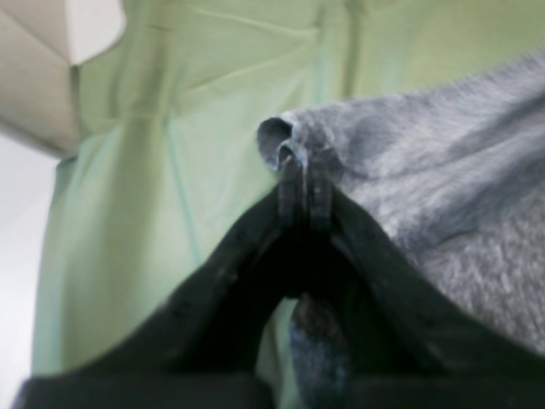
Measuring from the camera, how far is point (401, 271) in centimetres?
6.7

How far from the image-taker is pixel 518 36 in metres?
0.169

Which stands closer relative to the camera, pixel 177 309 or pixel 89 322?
pixel 177 309

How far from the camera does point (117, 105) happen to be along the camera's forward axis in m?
0.274

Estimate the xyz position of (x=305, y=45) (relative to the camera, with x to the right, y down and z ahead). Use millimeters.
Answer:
(25, -117, 227)

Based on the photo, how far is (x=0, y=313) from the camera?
269 mm

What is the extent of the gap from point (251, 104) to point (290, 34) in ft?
0.211

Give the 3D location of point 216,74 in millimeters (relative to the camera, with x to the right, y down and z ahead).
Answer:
(-43, -103, 250)

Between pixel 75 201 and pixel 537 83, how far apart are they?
315 mm

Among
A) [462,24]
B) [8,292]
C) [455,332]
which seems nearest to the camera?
[455,332]

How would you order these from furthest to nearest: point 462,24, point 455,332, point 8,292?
point 8,292 > point 462,24 > point 455,332

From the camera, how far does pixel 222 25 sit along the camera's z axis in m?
0.268

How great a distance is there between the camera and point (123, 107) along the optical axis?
0.887ft

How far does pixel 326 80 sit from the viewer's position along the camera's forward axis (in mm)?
210

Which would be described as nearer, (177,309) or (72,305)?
(177,309)

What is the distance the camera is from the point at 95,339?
0.216 meters

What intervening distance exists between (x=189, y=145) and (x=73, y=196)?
0.103m

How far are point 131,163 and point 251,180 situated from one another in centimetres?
10.1

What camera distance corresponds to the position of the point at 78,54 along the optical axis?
0.316 m

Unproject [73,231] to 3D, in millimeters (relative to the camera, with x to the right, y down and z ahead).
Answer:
(-146, 20, 246)

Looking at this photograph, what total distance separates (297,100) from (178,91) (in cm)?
10.3

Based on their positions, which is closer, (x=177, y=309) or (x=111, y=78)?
(x=177, y=309)

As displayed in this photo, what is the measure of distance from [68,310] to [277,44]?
243mm
